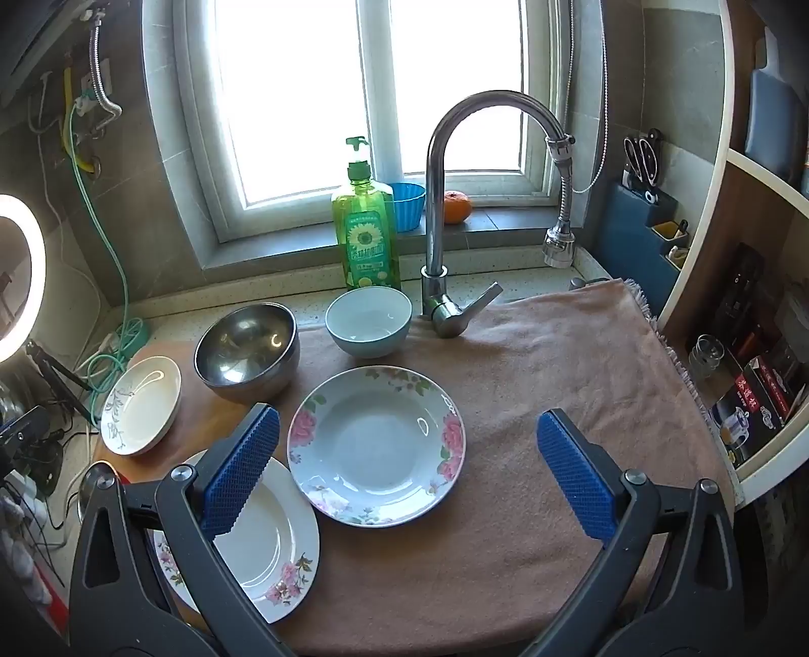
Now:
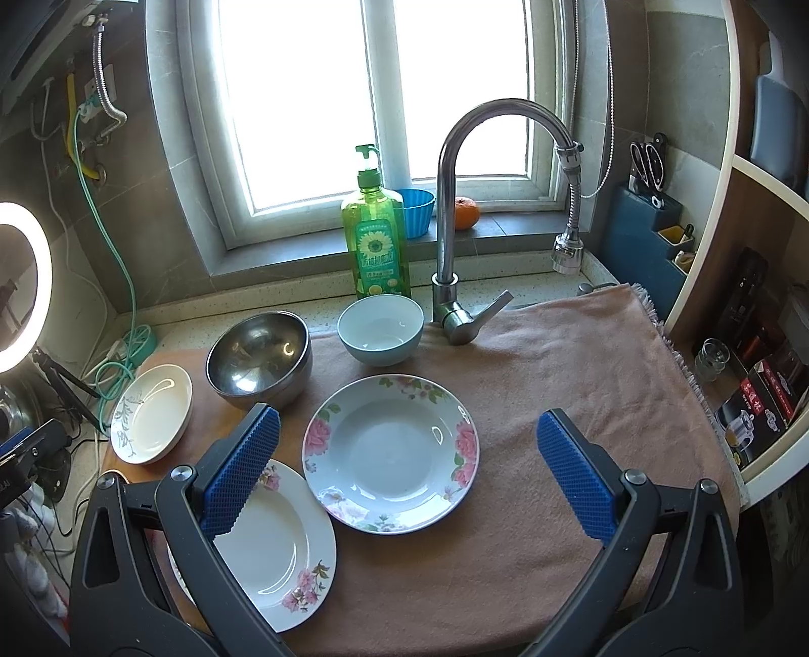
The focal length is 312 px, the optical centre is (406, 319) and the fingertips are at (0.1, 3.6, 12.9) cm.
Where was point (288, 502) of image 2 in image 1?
[272, 493]
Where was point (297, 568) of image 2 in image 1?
[281, 561]
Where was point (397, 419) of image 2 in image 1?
[384, 411]
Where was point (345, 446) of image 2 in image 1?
[330, 437]
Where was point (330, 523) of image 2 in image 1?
[313, 516]
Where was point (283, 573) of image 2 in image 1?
[266, 565]
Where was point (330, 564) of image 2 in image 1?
[313, 557]
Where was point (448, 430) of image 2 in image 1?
[434, 423]
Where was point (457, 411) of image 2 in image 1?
[444, 403]
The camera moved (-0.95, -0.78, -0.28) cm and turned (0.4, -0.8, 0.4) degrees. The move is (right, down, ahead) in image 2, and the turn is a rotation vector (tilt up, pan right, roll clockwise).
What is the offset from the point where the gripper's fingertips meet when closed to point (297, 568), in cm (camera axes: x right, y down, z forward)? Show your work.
In image 1: (281, 561)
Lens distortion: too large to triangulate
Depth by eye ≈ 20.8 cm
Right of the camera ≈ -10.1 cm
Down from the camera ≈ 23.3 cm
Offset = (right, down, depth) - fingertips = (-10.1, 23.3, 20.8) - (0.1, 3.6, 12.9) = (-10.2, 19.7, 7.9) cm
Would closing now pinch that exact spot? no
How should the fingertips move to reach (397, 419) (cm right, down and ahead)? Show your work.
In image 1: (384, 411)
Lens distortion: small
Corrected for the turn = (384, 411) rotated by (-0.4, 0.8, -0.4) degrees = (389, 413)
Disparity in x = 389 - 397 = -8 px, too small to triangulate
Depth by eye ≈ 33.8 cm
Right of the camera ≈ -0.9 cm
Down from the camera ≈ 11.3 cm
Offset = (right, down, depth) - fingertips = (-0.9, 11.3, 33.8) - (0.1, 3.6, 12.9) = (-1.0, 7.7, 20.9) cm
Would closing now pinch that exact spot? no
